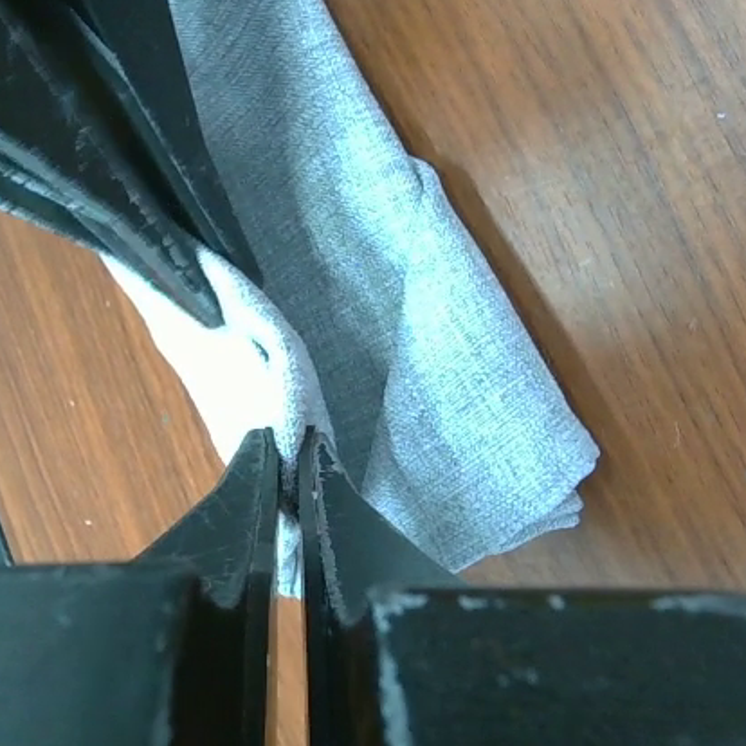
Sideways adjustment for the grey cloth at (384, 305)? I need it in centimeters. right: 2.2 centimeters
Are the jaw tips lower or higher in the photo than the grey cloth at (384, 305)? lower
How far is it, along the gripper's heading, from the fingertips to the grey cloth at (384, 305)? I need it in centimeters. approx. 3.6 centimeters
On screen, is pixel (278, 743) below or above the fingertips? below
